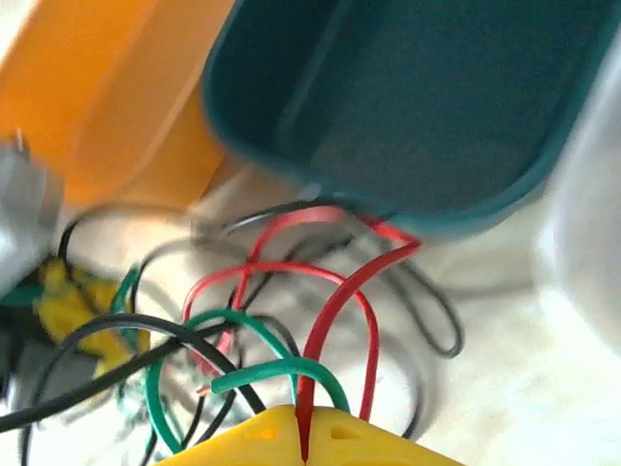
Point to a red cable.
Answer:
(312, 338)

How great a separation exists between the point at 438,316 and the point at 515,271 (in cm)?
4.0

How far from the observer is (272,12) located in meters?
0.253

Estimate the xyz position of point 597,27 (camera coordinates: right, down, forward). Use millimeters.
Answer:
(133, -95, 230)

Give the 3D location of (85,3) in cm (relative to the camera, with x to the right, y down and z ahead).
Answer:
(-15.5, -15.8, 33.2)

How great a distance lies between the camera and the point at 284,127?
11.03 inches

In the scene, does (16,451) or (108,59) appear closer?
(16,451)

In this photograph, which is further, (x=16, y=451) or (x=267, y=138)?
(x=16, y=451)

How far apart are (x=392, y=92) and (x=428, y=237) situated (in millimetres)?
83

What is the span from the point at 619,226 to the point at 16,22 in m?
0.496

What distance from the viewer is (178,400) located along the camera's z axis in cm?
26.4

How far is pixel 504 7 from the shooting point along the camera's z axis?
0.254m

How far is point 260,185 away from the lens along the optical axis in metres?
0.285

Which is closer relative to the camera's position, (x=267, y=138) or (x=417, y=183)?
(x=417, y=183)

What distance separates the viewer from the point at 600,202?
209 millimetres

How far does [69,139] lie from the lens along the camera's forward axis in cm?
35.1

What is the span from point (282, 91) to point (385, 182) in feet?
0.265

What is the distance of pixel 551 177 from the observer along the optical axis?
0.545 feet
